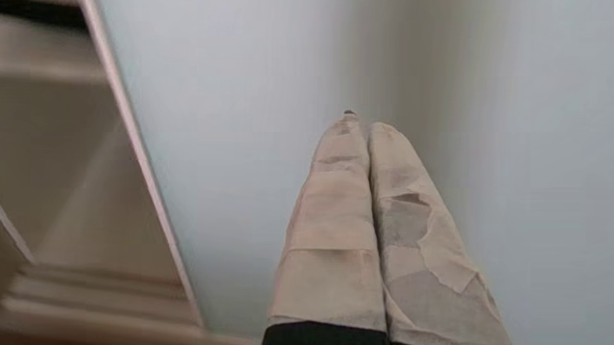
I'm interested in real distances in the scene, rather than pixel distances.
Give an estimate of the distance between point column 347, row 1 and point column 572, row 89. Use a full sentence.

The distance of point column 347, row 1 from point column 572, row 89 is about 0.212 m.

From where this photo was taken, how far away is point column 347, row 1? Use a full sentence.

The camera sees point column 347, row 1 at a depth of 0.459 m.

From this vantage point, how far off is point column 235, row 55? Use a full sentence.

Point column 235, row 55 lies at roughly 0.516 m from the camera.

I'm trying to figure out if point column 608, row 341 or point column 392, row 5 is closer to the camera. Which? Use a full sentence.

Checking point column 608, row 341 against point column 392, row 5, the one with less depth is point column 392, row 5.

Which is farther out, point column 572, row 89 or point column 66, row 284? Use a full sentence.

Measured from the camera, the farther of point column 572, row 89 and point column 66, row 284 is point column 66, row 284.

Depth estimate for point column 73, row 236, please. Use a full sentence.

Measured from the camera, point column 73, row 236 is 1.059 m away.

